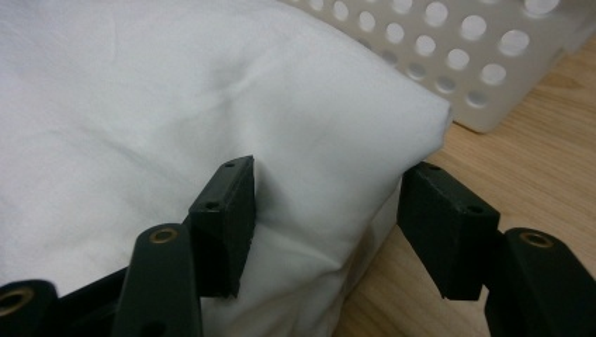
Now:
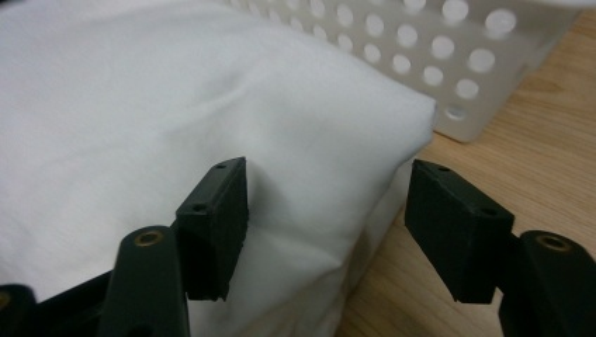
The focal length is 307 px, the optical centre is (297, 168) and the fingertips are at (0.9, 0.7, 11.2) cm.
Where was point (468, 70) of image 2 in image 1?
[498, 54]
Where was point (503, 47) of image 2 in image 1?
[541, 28]
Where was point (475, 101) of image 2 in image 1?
[500, 88]
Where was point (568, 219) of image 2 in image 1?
[584, 215]
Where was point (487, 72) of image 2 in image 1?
[517, 56]
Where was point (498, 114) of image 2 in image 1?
[516, 107]
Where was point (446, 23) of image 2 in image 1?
[481, 0]
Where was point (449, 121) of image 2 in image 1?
[468, 109]
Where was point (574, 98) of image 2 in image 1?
[592, 96]
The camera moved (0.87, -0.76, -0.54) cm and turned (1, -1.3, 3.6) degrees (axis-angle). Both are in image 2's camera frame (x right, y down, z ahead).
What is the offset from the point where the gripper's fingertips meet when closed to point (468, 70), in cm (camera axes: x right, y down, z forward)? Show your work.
Match in image 1: (498, 54)
Lens distortion: small
With the camera's turn undone = (498, 54) rotated by (-1, 1.3, -3.6) degrees = (499, 46)
Parallax in x = 499 - 468 = 31 px
Pixels from centre = 499 - 297 = 202 px
Depth = (focal length * move right - pixels from centre * move ahead) / parallax = (307 * 0.87 - 202 * (-0.54)) / 31 = (267.09 - (-109.08)) / 31 = 376.17 / 31 = 12.1 cm
Right of the camera = (x - centre x) * depth / focal length = (468 - 297) * 12.1 / 307 = 6.7 cm
Down from the camera = (y - centre y) * depth / focal length = (70 - 168) * 12.1 / 307 = -3.9 cm
From the fingertips = (right, down, depth) - fingertips = (6.7, -3.9, 12.1) - (0.9, 0.7, 11.2) = (5.8, -4.6, 0.9) cm
Between the fingers? no
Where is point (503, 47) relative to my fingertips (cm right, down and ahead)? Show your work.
Match in image 1: (541, 28)
Lens distortion: small
With the camera's turn undone = (541, 28) rotated by (-1, 1.3, -3.6) degrees = (541, 17)
Parallax in x = 541 - 503 = 38 px
Pixels from centre = 541 - 297 = 244 px
Depth = (focal length * move right - pixels from centre * move ahead) / parallax = (307 * 0.87 - 244 * (-0.54)) / 38 = (267.09 - (-131.76)) / 38 = 398.85 / 38 = 10.5 cm
Right of the camera: about 7.2 cm
Down from the camera: about -4.2 cm
From the fingertips = (right, down, depth) - fingertips = (7.2, -4.2, 10.5) - (0.9, 0.7, 11.2) = (6.3, -4.9, -0.7) cm
Between the fingers? no
